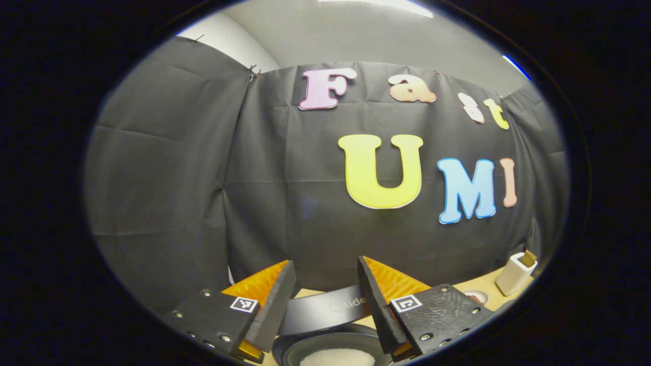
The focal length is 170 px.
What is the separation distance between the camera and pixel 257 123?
0.70 metres

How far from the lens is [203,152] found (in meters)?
0.55

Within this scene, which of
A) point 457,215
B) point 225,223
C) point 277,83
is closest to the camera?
point 457,215

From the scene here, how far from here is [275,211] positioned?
24.58 inches

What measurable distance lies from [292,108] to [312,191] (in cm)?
48.1

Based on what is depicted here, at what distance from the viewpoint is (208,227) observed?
0.54 meters

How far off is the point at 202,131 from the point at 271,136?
13.32 inches

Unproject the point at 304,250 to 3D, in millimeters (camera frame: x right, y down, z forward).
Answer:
(-83, 301, 603)

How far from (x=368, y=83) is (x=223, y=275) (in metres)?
1.31

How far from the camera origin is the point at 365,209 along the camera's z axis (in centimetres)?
59.0

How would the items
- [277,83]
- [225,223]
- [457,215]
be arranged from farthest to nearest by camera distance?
[277,83] > [225,223] > [457,215]

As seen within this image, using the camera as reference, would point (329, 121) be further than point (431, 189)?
Yes

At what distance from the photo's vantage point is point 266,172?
65.0cm

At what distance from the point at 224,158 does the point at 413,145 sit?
2.788 feet

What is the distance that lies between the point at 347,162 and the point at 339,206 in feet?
0.63

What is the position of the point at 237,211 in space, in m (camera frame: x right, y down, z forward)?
(-0.390, 0.137, 0.639)

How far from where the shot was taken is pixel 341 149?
63.4 cm

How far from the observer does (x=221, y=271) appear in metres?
0.54

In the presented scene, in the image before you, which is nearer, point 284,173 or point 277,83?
point 284,173

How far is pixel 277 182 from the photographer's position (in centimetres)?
64.2

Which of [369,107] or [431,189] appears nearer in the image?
[431,189]

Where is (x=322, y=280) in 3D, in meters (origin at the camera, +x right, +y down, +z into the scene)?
(-0.012, 0.470, 0.586)

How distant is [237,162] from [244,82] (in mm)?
629
